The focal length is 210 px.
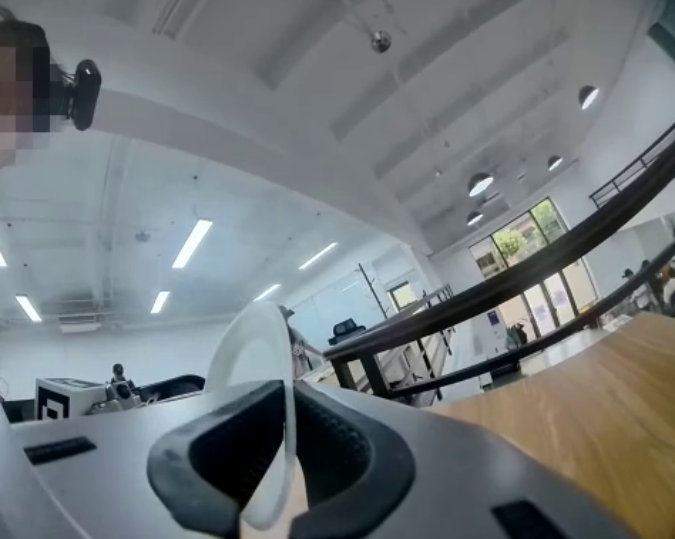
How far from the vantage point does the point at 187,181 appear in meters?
2.58

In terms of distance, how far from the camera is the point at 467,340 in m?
3.87

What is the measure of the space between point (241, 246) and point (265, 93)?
3.70m

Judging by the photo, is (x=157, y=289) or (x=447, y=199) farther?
(x=447, y=199)

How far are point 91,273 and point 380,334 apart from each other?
507.5 cm

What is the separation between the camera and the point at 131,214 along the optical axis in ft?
7.50

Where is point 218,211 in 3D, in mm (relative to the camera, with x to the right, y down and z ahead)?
(-2185, -1135, 3549)

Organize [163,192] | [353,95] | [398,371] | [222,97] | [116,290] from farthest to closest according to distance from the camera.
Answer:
[116,290] > [353,95] > [163,192] > [398,371] > [222,97]

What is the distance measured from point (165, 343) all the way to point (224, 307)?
2.24m

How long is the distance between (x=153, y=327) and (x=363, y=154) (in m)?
6.78

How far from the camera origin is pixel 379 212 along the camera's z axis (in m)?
3.03

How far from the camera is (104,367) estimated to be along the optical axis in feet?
9.39

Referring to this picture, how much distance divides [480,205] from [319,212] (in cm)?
559.7

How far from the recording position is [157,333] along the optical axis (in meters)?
4.38

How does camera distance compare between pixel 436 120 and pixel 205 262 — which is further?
pixel 205 262

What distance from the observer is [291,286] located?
726.6cm

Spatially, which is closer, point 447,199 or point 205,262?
point 205,262

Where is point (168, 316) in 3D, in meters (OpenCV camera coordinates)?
(-4.787, 1.365, 4.867)

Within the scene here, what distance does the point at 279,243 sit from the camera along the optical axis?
5.73 meters

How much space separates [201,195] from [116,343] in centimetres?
447.4

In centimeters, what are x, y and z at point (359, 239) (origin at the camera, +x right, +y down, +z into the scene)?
(70.6, -94.1, 687.3)

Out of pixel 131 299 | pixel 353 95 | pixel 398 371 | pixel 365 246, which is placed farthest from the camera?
pixel 365 246

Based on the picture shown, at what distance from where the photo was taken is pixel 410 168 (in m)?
4.93
